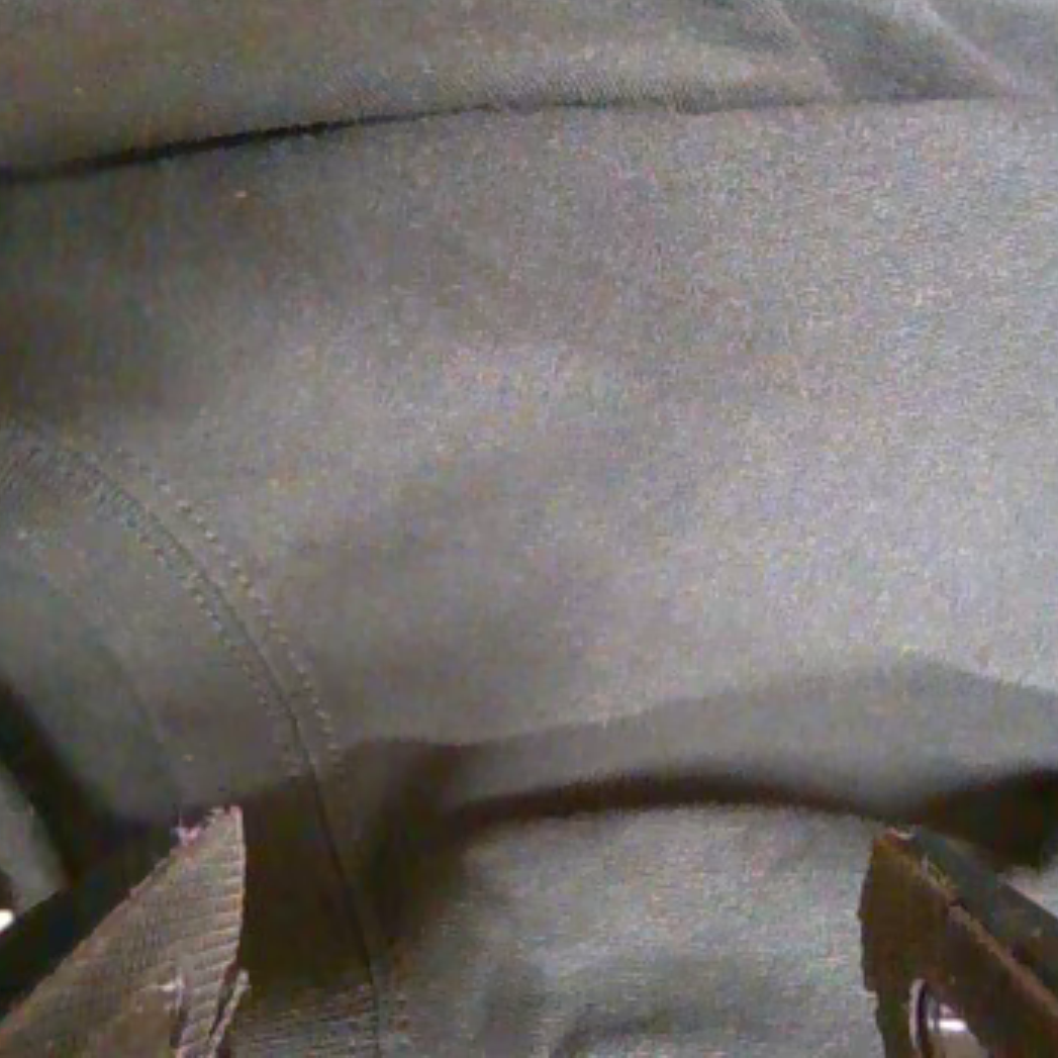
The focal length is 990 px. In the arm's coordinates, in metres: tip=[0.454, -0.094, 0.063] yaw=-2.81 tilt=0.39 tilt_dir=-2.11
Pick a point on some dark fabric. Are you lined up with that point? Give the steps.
Dark fabric: pixel (589, 431)
Spot straight below the gripper: (425, 633)
Offset right in the picture ≈ 0.026 m
Offset up in the picture ≈ 0.032 m
Picture right, in the arm's axes = (cos(yaw), sin(yaw)) = (cos(-2.81), sin(-2.81)) = (-0.946, -0.326)
Picture up, in the arm's axes = (-sin(yaw), cos(yaw)) = (0.326, -0.946)
Move = offset right · picture right + offset up · picture up = 0.026 · (-0.946, -0.326) + 0.032 · (0.326, -0.946) = (-0.014, -0.039) m
Target = tip + move = (0.454, -0.094) + (-0.014, -0.039) = (0.440, -0.133) m
Length of the move = √((-0.014)² + (-0.039)²) = 0.041 m
Lined up (within 0.02 m)? 0.041 ≥ 0.02, so no
